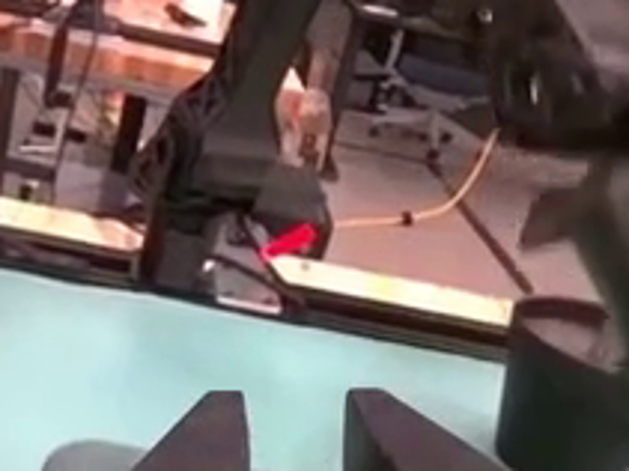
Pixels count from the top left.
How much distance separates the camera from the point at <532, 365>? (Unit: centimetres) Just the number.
62
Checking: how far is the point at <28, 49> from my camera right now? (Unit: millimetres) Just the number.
1694
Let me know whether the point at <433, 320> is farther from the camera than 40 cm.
yes
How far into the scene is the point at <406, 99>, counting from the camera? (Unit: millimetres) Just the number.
4951
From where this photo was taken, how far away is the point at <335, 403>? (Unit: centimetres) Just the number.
65
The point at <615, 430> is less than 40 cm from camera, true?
no
